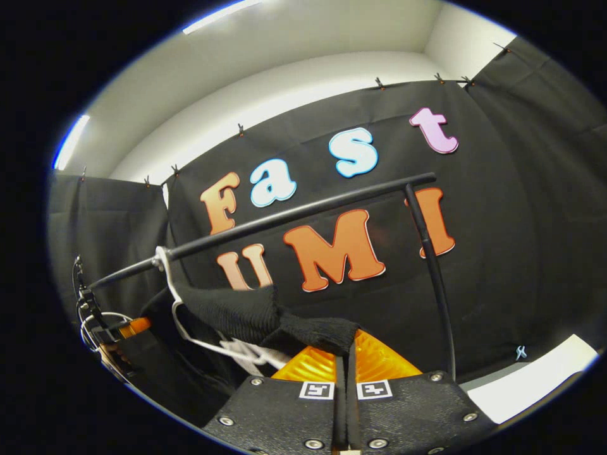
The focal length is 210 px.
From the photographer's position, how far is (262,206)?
3.066 feet

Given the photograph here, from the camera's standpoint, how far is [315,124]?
2.909 ft

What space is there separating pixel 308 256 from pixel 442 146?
846 mm

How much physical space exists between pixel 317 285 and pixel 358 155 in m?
0.667

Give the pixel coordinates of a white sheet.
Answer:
[535, 372]

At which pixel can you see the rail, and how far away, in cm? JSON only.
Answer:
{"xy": [301, 212], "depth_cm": 26.8}

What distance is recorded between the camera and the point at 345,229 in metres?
0.805

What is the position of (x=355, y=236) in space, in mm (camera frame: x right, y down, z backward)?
(209, 39, -790)

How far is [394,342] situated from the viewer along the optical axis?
2.377 feet

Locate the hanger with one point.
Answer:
[177,301]

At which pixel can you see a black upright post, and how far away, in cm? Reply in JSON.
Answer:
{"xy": [434, 278], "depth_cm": 25.9}

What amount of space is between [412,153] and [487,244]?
58.1 centimetres

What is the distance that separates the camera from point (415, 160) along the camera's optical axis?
732 millimetres

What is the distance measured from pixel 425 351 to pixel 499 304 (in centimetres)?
47.3

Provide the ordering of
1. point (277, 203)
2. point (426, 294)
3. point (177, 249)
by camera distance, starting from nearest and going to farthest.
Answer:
point (177, 249), point (426, 294), point (277, 203)

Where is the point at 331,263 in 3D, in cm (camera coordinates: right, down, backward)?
(11.2, 16.8, -81.9)

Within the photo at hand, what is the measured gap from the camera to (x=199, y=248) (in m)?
0.263

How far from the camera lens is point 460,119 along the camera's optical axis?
2.119 feet

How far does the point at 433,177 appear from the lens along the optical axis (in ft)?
0.905

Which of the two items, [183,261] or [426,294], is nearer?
[426,294]

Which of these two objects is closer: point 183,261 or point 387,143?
point 387,143
